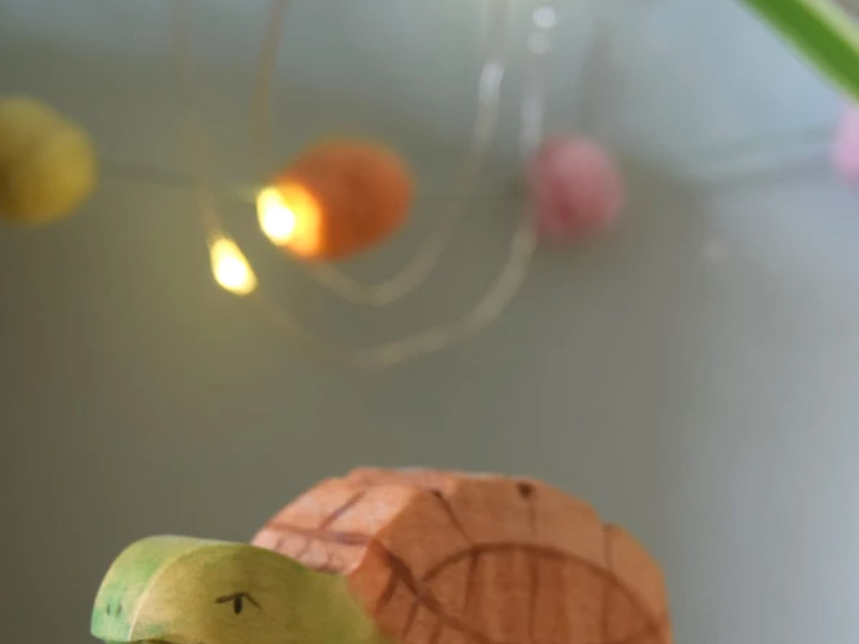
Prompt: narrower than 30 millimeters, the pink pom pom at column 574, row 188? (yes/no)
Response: Yes.

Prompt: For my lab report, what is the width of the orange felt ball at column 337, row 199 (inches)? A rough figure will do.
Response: Maybe 1 inch.

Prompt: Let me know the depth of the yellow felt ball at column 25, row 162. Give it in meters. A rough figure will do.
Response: About 0.29 meters from the camera.

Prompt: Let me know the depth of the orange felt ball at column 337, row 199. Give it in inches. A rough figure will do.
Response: 12 inches, roughly.

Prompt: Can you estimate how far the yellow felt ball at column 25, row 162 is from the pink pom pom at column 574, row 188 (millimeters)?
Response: Looks like 86 millimeters.

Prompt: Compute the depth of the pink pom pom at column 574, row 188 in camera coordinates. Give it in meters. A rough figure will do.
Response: That's 0.31 meters.

